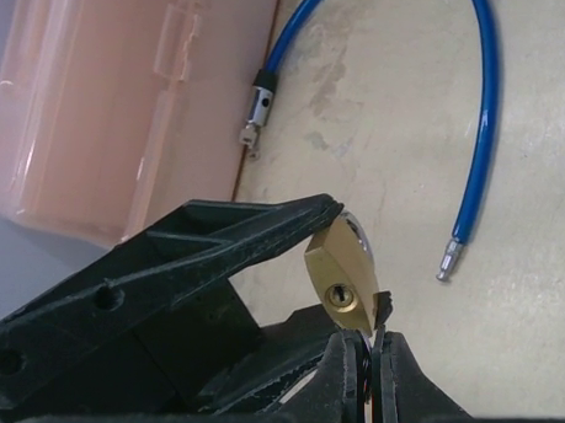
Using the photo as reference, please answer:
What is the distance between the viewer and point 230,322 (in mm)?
243

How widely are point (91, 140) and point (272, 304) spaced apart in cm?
22.9

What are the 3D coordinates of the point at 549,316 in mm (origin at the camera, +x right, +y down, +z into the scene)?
(174, 69, 323)

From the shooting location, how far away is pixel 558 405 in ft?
1.004

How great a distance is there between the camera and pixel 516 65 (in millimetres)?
380

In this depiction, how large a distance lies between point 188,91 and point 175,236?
37.9 centimetres

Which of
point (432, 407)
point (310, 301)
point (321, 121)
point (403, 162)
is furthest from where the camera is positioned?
point (321, 121)

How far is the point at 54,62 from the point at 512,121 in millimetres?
395

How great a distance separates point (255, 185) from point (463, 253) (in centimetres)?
28.9

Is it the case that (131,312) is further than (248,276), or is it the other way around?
(248,276)

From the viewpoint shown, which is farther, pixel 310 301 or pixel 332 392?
pixel 310 301

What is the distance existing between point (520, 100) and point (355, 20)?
22.1cm

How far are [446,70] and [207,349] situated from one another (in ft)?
1.038

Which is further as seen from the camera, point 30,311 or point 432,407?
point 30,311

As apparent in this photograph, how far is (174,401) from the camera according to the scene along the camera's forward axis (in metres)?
0.213

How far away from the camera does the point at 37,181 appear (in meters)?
0.518

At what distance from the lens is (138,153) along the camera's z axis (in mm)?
556

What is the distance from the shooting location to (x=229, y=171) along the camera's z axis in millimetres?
623

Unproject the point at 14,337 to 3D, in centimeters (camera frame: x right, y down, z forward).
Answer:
(-8.1, 3.9, 17.9)

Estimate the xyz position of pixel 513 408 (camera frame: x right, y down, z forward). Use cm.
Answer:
(15.4, 13.2, 32.9)

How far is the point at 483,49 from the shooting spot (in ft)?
1.299

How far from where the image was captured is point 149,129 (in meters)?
0.558

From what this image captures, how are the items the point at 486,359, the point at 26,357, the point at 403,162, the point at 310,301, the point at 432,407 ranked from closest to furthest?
the point at 432,407
the point at 26,357
the point at 486,359
the point at 403,162
the point at 310,301
